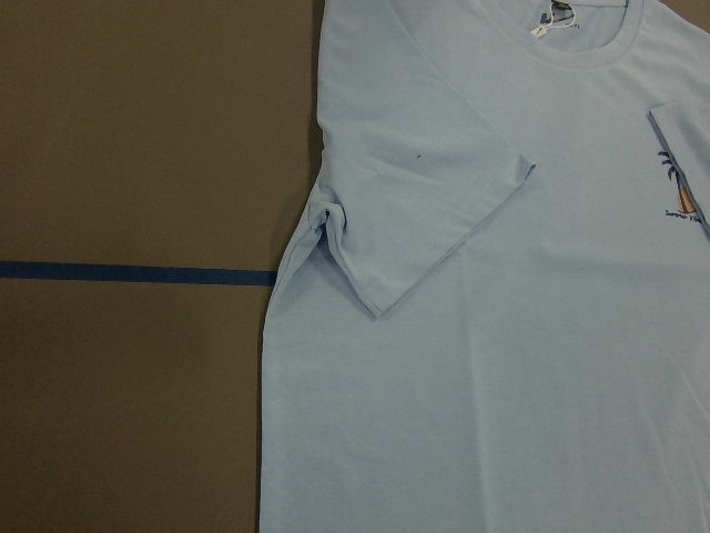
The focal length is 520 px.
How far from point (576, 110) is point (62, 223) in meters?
0.41

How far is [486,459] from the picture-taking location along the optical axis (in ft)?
1.11

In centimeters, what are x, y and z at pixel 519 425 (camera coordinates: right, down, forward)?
(11.2, 10.6, 35.2)

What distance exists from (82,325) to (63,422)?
0.175 feet

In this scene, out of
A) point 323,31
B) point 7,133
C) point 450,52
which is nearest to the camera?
point 7,133

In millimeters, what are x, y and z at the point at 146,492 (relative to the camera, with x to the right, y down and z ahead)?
(-114, 122, 283)

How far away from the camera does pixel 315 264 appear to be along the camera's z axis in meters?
0.34

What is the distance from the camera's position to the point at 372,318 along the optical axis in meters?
0.34

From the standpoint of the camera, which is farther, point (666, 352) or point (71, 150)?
point (666, 352)

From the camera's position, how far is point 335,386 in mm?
325

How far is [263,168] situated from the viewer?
356 mm

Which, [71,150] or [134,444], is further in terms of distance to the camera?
[71,150]

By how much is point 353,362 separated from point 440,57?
263 mm

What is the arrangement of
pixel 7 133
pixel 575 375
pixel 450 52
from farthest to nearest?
pixel 450 52 > pixel 575 375 > pixel 7 133

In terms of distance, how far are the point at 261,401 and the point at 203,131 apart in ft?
0.60

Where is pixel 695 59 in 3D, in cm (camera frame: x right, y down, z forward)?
(33.9, -21.0, 51.2)

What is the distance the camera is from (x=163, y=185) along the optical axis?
13.10 inches

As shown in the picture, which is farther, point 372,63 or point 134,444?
point 372,63

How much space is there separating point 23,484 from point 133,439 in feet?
0.18

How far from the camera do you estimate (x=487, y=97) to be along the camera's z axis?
427 mm

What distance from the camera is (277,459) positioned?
30.6 cm

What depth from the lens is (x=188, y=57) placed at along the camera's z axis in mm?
363

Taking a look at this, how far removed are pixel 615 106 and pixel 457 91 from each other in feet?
0.52
